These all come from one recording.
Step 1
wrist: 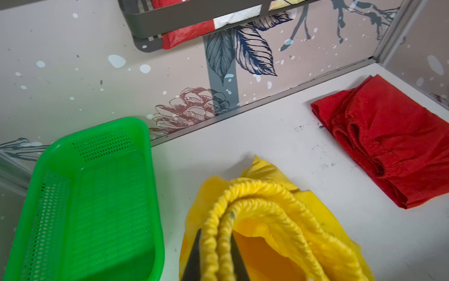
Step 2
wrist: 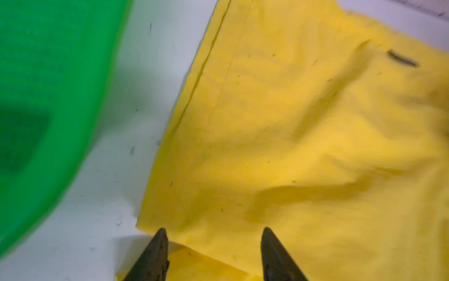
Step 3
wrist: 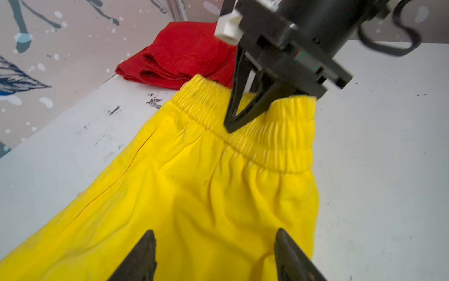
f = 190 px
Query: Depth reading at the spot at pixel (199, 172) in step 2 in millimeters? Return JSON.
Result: {"estimate_mm": 170}
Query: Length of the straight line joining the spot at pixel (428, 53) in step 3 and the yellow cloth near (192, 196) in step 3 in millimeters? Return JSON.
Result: {"estimate_mm": 409}
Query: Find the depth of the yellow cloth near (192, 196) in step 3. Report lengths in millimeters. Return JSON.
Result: {"estimate_mm": 203}
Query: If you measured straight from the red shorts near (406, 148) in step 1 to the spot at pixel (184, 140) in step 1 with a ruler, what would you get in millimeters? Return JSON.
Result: {"estimate_mm": 544}
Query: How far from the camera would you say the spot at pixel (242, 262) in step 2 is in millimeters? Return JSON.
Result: {"estimate_mm": 160}
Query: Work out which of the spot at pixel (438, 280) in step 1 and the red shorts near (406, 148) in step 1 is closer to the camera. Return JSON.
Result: {"estimate": "spot at pixel (438, 280) in step 1"}
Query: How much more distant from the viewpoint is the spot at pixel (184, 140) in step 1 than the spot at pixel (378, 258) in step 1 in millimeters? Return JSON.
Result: {"estimate_mm": 166}
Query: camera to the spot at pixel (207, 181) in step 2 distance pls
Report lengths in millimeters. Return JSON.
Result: {"estimate_mm": 170}
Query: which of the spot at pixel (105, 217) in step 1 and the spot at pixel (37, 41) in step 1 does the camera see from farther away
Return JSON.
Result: {"estimate": "spot at pixel (105, 217) in step 1"}
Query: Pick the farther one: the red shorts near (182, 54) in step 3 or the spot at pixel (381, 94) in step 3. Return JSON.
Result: {"estimate": "red shorts near (182, 54) in step 3"}
